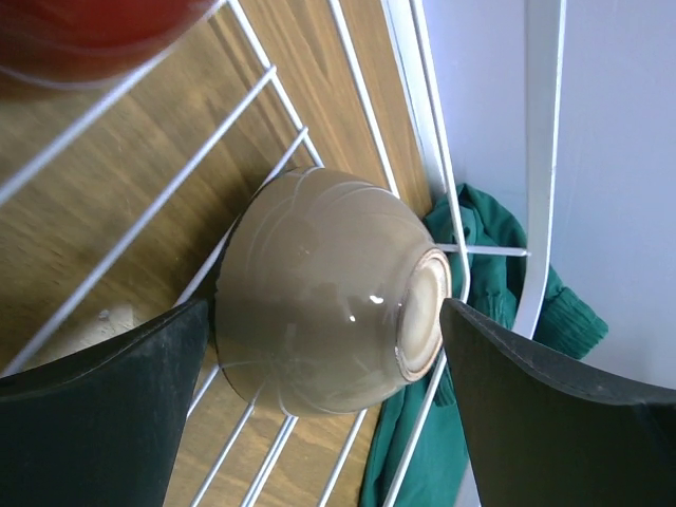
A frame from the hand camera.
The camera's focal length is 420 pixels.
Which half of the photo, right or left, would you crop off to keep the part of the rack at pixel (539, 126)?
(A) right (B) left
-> B
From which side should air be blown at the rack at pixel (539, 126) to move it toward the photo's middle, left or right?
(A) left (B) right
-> B
